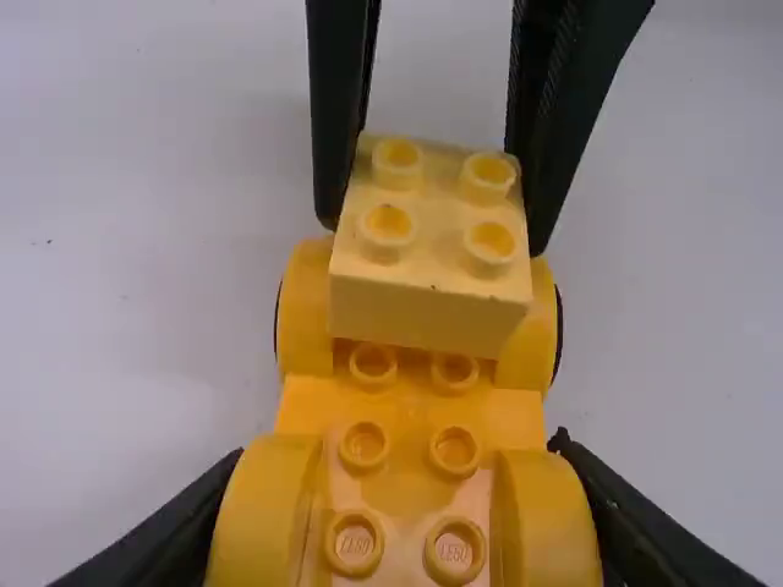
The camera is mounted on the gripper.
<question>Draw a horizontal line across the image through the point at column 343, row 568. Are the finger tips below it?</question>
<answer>No.</answer>
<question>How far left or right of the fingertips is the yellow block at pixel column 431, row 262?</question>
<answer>Around 0.004 m to the right.</answer>
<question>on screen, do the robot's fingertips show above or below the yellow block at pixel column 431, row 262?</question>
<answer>In the image, the robot's fingertips are below the yellow block at pixel column 431, row 262.</answer>
